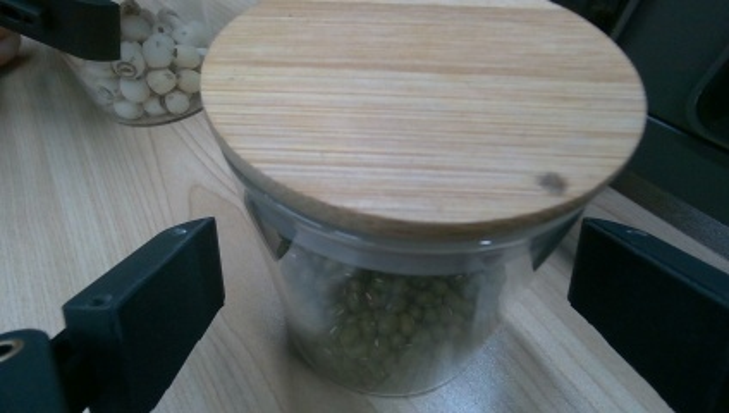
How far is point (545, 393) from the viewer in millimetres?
111

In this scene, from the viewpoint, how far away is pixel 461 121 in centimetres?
6.2

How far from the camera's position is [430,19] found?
84mm

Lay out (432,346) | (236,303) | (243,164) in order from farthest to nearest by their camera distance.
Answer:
(236,303), (432,346), (243,164)

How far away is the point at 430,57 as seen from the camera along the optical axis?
0.074 m

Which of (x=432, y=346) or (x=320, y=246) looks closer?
(x=320, y=246)

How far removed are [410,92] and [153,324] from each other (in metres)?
0.060

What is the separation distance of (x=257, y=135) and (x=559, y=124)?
50 mm

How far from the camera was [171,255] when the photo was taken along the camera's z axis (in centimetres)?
6.8

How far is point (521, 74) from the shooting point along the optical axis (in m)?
0.071

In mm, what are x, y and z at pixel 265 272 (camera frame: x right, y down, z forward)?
(-36, 25, 138)

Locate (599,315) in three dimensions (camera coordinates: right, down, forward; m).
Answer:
(0.052, 0.024, 0.081)

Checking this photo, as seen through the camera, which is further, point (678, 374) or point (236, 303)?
point (236, 303)

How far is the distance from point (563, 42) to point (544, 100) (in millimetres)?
22

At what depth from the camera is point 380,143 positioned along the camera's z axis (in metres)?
0.059

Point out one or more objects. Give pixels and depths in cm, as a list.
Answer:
- round wooden lid (422,112): 6.4 cm

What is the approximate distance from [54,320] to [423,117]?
13.7 centimetres

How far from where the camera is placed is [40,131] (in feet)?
0.623
